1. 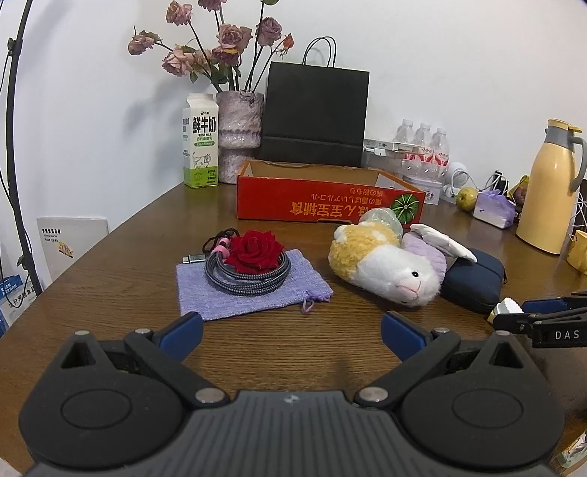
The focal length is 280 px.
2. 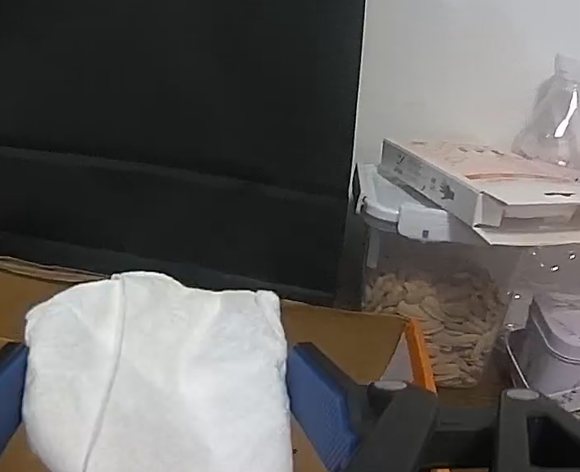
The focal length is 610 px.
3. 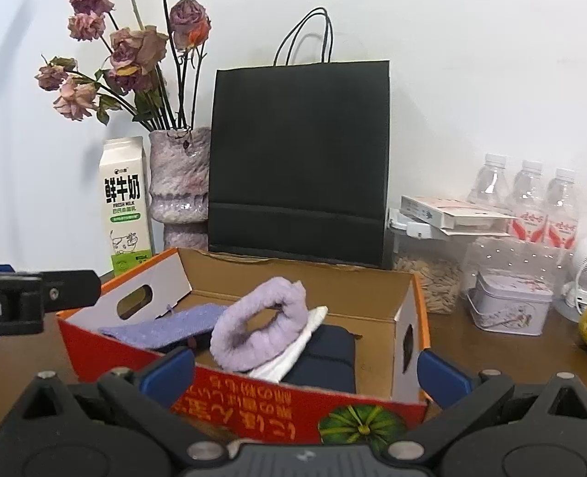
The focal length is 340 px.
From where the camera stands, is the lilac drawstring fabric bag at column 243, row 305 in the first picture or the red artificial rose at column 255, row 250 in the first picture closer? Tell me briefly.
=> Pretty sure it's the lilac drawstring fabric bag.
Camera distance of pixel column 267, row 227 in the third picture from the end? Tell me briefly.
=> Looks like 16.9 inches.
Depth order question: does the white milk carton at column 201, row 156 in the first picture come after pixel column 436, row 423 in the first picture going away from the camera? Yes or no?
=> yes
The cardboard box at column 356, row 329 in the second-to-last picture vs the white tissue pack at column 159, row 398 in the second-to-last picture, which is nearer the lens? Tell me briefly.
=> Looks like the white tissue pack.
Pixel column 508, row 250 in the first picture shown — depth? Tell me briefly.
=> Approximately 17.0 inches.
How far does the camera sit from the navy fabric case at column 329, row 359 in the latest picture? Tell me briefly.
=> Around 11.4 inches.
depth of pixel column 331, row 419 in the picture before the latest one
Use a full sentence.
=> The camera is 4.2 inches from pixel column 331, row 419 in the picture before the latest one.
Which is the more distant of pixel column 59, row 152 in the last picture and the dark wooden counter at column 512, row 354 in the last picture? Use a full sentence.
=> My answer is pixel column 59, row 152 in the last picture.
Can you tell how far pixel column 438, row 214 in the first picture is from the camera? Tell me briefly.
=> 23.9 inches.
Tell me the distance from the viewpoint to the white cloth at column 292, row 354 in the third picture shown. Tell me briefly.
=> 10.1 inches, roughly.
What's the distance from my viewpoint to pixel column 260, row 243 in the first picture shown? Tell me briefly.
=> Estimated at 11.0 inches.
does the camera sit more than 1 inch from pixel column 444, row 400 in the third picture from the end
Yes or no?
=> yes
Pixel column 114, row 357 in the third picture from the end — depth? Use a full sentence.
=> The camera is 3.0 inches from pixel column 114, row 357 in the third picture from the end.
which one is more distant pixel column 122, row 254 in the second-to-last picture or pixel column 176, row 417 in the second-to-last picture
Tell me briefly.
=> That's pixel column 122, row 254 in the second-to-last picture.
